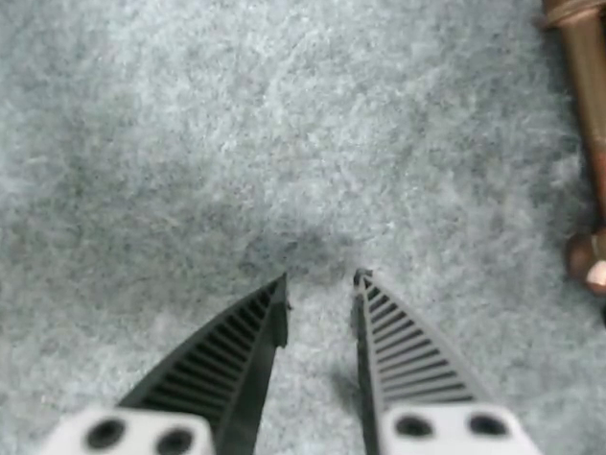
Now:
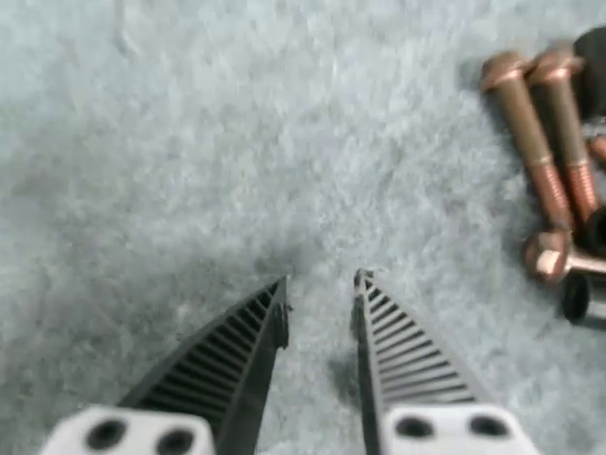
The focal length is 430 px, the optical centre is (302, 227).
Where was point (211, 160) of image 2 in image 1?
[179, 130]
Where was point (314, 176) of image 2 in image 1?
[311, 151]
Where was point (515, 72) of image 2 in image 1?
[587, 12]
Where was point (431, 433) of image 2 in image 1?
on the gripper
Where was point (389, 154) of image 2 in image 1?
[410, 118]
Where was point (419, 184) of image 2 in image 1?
[445, 164]
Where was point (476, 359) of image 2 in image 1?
[494, 370]
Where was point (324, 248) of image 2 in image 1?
[324, 244]
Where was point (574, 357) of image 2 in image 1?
[603, 369]
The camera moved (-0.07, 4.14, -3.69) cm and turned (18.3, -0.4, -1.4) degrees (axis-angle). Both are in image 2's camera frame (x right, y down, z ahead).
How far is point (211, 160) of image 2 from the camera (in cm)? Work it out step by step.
In image 1: (179, 130)
Lens distortion: small
Corrected for the turn = (179, 130) rotated by (-18.3, 0.4, 1.4) degrees = (185, 266)
Parallax in y = 266 − 160 = 106 px
Pixels from centre = 266 − 227 = 39 px
Depth = (focal length × move down − pixels from centre × move ahead) ÷ parallax = (430 × 4.14 − 39 × (-3.69)) ÷ 106 = (1780.2 − (-143.91)) ÷ 106 = 1924.11 ÷ 106 = 18.2 cm
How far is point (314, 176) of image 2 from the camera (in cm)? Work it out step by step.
In image 1: (311, 151)
Lens distortion: small
Corrected for the turn = (311, 151) rotated by (-18.3, 0.4, 1.4) degrees = (314, 290)
Parallax in y = 290 − 176 = 114 px
Pixels from centre = 290 − 227 = 63 px
Depth = (focal length × move down − pixels from centre × move ahead) ÷ parallax = (430 × 4.14 − 63 × (-3.69)) ÷ 114 = (1780.2 − (-232.47)) ÷ 114 = 2012.67 ÷ 114 = 17.7 cm
